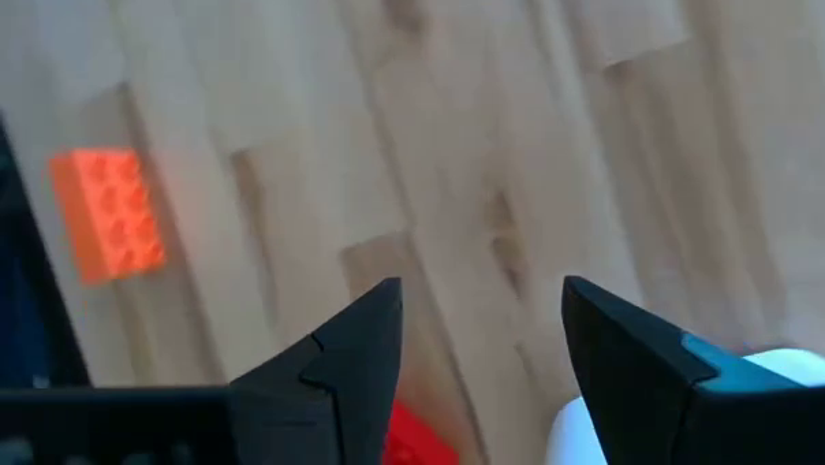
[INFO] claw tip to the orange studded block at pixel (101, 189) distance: 21cm
